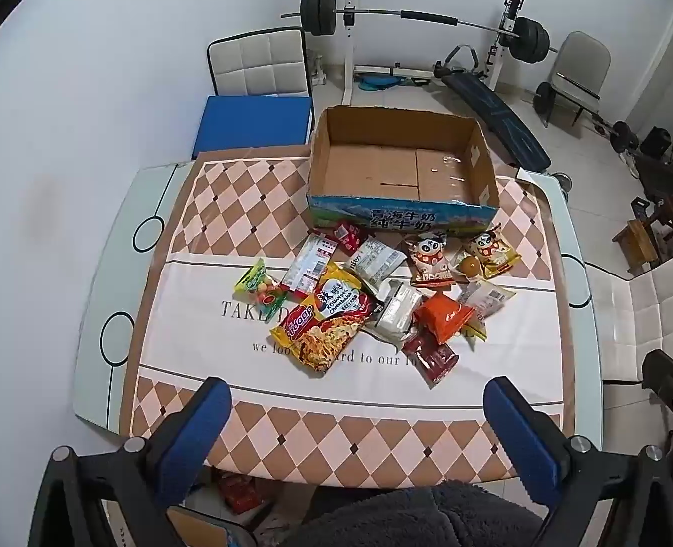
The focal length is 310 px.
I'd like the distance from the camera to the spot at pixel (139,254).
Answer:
In this image, the depth of the spot at pixel (139,254) is roughly 64.4 centimetres.
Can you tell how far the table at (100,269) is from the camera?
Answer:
The table at (100,269) lies at roughly 63.6 centimetres from the camera.
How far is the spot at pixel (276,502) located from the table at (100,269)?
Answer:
The spot at pixel (276,502) and the table at (100,269) are 96.2 centimetres apart.
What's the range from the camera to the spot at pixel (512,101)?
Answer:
The distance from the camera to the spot at pixel (512,101) is 203.6 centimetres.
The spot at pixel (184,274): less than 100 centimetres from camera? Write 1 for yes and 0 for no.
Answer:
1
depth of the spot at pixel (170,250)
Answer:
The z-distance from the camera to the spot at pixel (170,250) is 64.0 centimetres.
